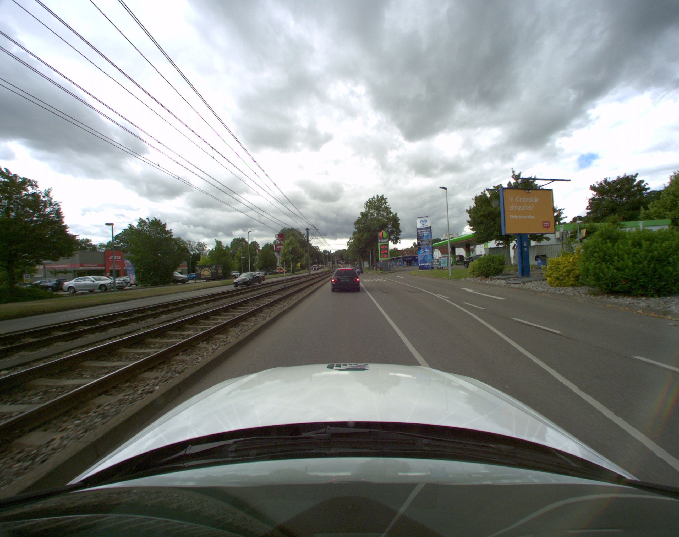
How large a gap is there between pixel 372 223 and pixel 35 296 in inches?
1659

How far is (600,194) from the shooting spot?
41936 millimetres

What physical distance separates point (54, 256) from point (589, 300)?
33.1 m

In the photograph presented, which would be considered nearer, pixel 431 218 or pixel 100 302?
pixel 100 302

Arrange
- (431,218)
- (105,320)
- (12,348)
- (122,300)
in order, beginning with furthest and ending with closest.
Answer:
1. (431,218)
2. (122,300)
3. (105,320)
4. (12,348)

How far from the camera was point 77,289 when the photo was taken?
22967 mm

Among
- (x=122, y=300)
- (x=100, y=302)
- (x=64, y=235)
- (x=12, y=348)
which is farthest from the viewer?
(x=64, y=235)

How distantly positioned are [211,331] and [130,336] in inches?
70.9

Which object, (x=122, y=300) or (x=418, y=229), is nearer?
(x=122, y=300)

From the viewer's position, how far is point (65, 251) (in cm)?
1819

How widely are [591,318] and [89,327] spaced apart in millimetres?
14193

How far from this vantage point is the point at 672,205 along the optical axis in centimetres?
3073

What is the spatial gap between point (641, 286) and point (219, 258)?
162 feet

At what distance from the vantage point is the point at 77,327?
7508mm

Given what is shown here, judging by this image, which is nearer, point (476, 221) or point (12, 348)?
point (12, 348)

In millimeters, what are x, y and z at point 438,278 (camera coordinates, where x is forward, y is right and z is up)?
(23992, 8864, -1084)

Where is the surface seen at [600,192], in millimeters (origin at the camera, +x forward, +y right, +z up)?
(40821, 41186, 11743)

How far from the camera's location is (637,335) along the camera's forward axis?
16.4 ft

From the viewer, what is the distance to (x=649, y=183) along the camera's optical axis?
37.3m

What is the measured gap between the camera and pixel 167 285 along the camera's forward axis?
1196 inches

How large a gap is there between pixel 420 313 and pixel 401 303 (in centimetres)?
226

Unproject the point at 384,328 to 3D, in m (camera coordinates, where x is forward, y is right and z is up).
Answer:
(6.36, 1.02, -1.51)

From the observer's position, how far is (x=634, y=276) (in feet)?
25.2
